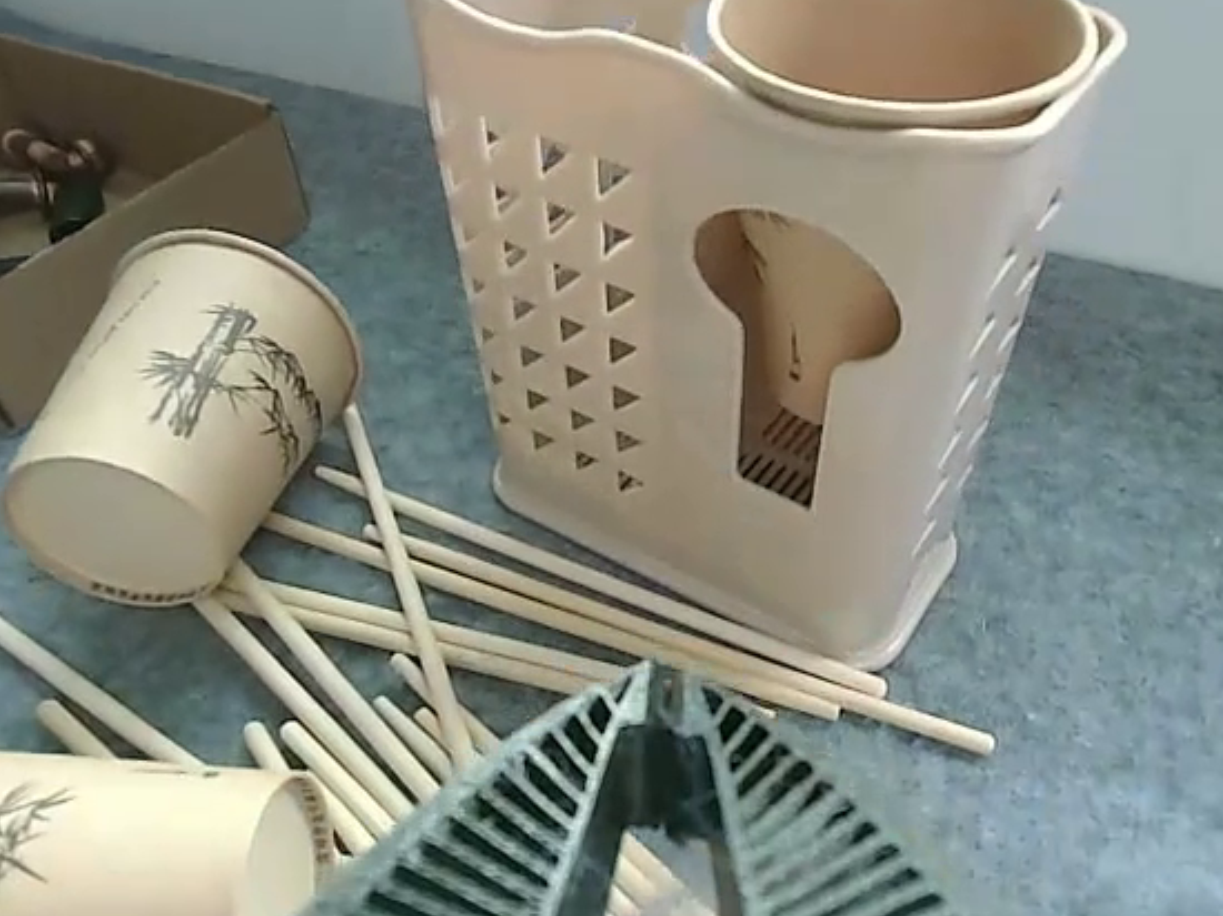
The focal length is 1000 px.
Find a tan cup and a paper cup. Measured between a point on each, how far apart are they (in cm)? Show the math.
Tan cup: pixel (210, 372), depth ≈ 25.9 cm
Paper cup: pixel (141, 870), depth ≈ 16.9 cm
Offset across the image ≈ 10.2 cm
Depth offset = 25.9 - 16.9 = 9.0 cm
Distance = √(offset across the image² + depth offset²) = √(10.2² + 9.0²) = 13.6 cm
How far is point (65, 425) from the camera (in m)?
0.24
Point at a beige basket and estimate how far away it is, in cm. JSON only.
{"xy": [590, 143], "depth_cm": 20.9}
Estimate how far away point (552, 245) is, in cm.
23.6
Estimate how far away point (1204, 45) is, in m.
0.38
